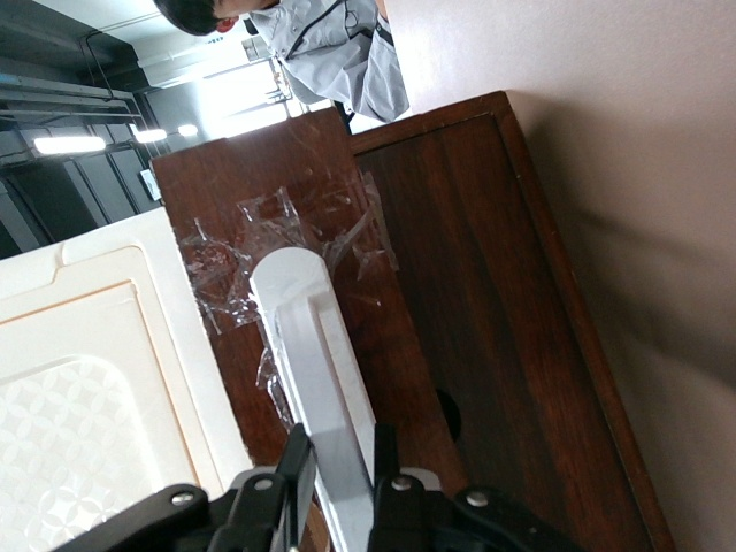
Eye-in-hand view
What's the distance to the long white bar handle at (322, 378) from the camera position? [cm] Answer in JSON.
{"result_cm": 14.8}
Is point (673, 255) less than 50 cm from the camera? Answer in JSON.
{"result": true}
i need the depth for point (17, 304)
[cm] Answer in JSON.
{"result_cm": 25.6}
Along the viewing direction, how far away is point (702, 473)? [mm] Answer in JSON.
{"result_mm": 227}
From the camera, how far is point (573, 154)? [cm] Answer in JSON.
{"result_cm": 24.3}
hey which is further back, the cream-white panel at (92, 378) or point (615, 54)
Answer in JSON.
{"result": "cream-white panel at (92, 378)"}
